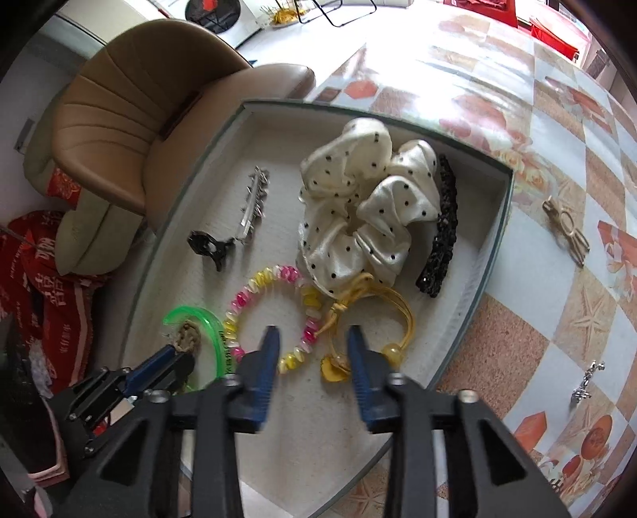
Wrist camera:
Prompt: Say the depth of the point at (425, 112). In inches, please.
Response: ~5.8 in

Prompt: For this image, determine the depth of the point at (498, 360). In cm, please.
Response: ~10.7 cm

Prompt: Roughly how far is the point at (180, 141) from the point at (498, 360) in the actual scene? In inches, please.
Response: ~25.6 in

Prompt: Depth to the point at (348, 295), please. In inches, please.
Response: ~5.0 in

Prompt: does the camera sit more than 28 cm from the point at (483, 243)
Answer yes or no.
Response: No

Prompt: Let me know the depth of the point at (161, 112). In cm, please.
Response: ~51.3 cm

